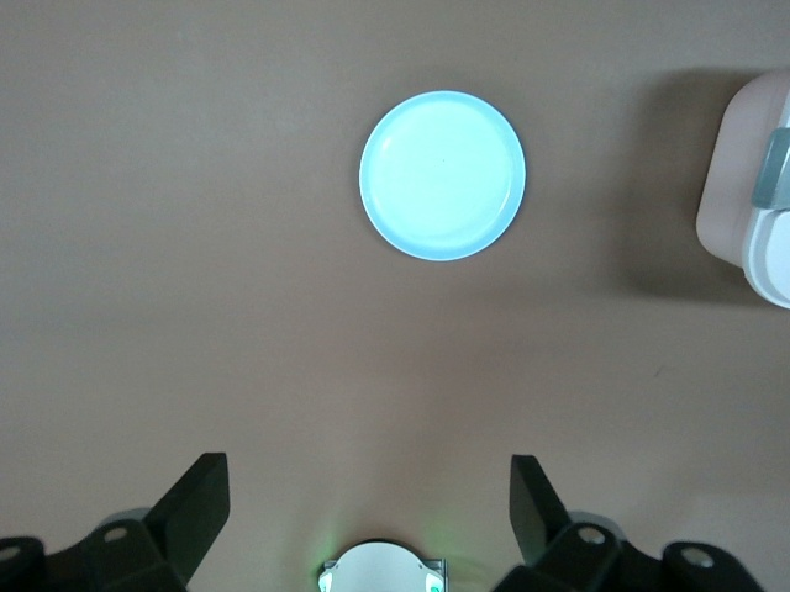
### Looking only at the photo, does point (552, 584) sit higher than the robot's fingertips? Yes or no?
no

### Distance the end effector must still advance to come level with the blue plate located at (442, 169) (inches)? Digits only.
15.7

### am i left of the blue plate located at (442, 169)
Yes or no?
yes

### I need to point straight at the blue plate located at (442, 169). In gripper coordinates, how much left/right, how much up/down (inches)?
2.3 right, then 7.0 up

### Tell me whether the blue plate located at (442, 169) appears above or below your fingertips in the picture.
above

